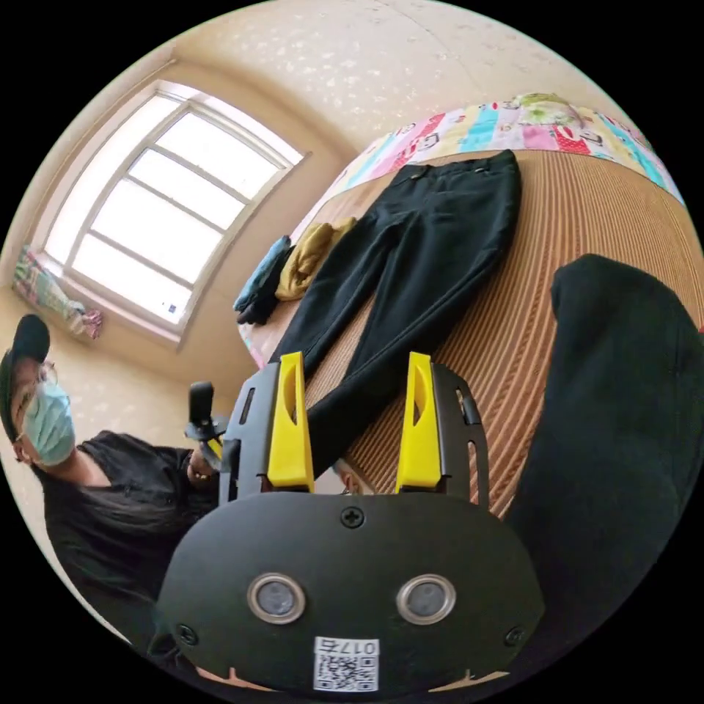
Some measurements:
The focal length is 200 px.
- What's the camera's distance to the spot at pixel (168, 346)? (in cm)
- 107.3 centimeters, roughly.
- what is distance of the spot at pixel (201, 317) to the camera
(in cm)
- I'd say 116.0 centimeters.
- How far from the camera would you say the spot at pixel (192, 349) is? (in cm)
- Approximately 118.8 centimeters.
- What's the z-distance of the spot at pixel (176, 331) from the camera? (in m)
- Approximately 1.137 meters.
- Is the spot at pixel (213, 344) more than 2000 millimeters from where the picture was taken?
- no
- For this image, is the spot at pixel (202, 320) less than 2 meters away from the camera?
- yes
